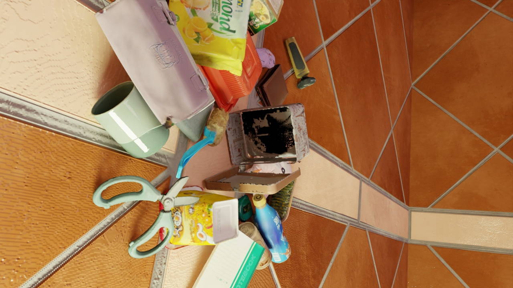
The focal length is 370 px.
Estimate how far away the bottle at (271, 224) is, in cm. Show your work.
Edges: (255, 194), (285, 261)
True size parallel to the image plane ≈ 18.5 cm
Apparent size = √((285 − 255)² + (261 − 194)²) = 73 px
Depth = focal length × true size / apparent size = 370 × 18.5 / 73 = 93.8 cm
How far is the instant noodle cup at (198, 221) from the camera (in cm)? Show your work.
Edges: (172, 216), (238, 216)
True size parallel to the image plane ≈ 12.6 cm
Apparent size = 238 − 172 = 66 px
Depth = focal length × true size / apparent size = 370 × 12.6 / 66 = 70.6 cm
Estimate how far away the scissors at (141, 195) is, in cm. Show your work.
Edges: (92, 199), (199, 199)
True size parallel to the image plane ≈ 17.9 cm
Apparent size = 199 − 92 = 107 px
Depth = focal length × true size / apparent size = 370 × 17.9 / 107 = 61.9 cm
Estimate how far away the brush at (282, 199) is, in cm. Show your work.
Edges: (267, 201), (294, 184)
True size parallel to the image plane ≈ 8.9 cm
Apparent size = √((294 − 267)² + (201 − 184)²) = 32 px
Depth = focal length × true size / apparent size = 370 × 8.9 / 32 = 102.9 cm
